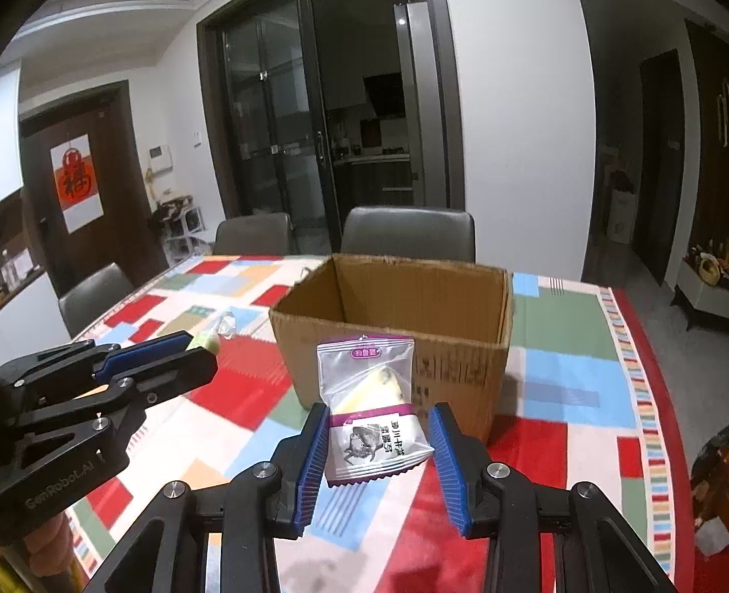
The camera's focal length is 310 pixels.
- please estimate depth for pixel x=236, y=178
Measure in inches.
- 76.3 inches
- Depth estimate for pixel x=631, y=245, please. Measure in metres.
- 2.448 metres
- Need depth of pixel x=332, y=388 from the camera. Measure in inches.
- 4.9 inches
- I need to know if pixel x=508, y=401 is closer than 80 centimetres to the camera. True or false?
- true
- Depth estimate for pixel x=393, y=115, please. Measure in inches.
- 133.7 inches
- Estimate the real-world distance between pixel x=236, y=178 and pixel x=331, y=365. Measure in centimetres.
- 218.2 centimetres
